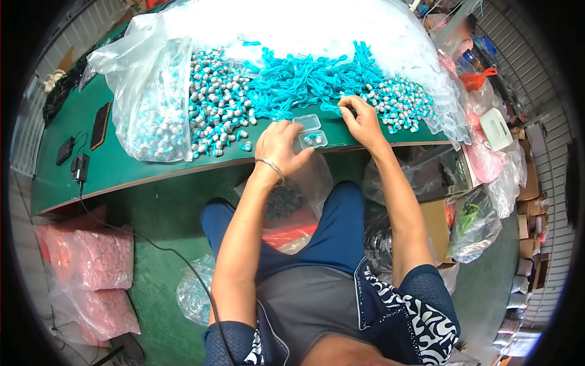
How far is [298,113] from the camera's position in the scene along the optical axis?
379mm

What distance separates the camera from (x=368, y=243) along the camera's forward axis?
0.945 metres

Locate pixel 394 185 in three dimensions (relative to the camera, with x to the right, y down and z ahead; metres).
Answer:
(0.192, -0.003, 0.328)

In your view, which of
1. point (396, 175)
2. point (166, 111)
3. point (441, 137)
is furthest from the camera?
point (441, 137)

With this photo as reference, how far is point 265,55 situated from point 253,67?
0.128 ft

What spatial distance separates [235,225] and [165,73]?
0.325m

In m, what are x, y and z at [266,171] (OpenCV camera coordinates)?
(-0.048, -0.025, 0.311)

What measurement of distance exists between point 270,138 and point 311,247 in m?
0.315

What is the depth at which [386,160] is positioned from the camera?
0.331 metres

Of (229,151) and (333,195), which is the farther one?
(333,195)

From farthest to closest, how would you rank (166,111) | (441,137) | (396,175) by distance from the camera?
(441,137) > (396,175) > (166,111)

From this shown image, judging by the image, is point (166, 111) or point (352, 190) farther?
point (352, 190)

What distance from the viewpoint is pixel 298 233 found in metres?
0.574

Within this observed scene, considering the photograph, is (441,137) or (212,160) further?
(441,137)

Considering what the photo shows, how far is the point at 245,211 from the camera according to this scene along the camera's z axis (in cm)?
30.0

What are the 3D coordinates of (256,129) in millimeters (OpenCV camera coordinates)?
(-80, -117, 366)

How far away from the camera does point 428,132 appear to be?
44.1cm

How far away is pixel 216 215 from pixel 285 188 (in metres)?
0.516

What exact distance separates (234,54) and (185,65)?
0.161 metres

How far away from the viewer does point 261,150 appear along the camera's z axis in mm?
326

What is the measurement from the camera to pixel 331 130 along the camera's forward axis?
0.384m

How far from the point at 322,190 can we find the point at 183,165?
0.451 m

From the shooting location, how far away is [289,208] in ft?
3.155
